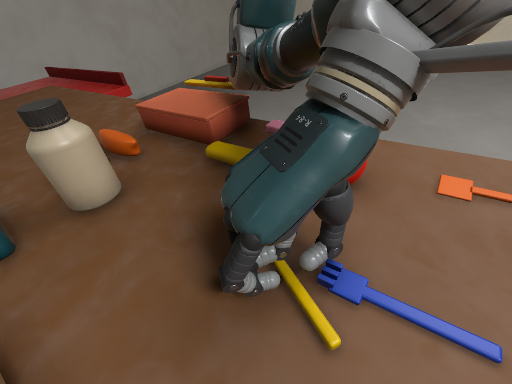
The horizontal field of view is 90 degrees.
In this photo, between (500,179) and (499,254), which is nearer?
(499,254)

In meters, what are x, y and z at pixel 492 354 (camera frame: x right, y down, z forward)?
(0.150, 0.103, 0.162)

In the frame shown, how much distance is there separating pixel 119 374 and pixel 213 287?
87 mm

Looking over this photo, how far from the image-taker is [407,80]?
0.131 meters

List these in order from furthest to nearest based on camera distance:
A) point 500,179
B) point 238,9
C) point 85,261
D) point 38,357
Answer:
1. point 238,9
2. point 500,179
3. point 85,261
4. point 38,357

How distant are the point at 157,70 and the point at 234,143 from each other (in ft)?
14.718

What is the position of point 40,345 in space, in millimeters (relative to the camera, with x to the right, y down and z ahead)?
(-172, 122, 204)

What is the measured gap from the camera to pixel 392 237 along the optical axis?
248 mm

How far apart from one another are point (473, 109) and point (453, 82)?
2.841 feet

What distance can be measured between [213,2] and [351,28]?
5.762m

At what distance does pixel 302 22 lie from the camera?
0.235 meters

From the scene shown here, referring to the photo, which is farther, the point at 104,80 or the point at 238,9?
the point at 104,80

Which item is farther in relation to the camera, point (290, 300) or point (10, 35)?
point (10, 35)

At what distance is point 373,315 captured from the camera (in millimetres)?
193

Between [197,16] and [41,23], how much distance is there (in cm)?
244.5

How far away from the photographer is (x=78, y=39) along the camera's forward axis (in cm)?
321.8

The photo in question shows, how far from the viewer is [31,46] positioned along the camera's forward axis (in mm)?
2885

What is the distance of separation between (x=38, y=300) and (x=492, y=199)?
1.525 ft

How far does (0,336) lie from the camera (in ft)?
0.700

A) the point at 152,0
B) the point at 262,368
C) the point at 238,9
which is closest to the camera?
the point at 262,368

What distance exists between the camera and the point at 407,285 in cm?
20.9

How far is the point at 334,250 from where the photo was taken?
0.209m

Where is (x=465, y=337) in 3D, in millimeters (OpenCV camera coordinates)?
(140, 97, 171)
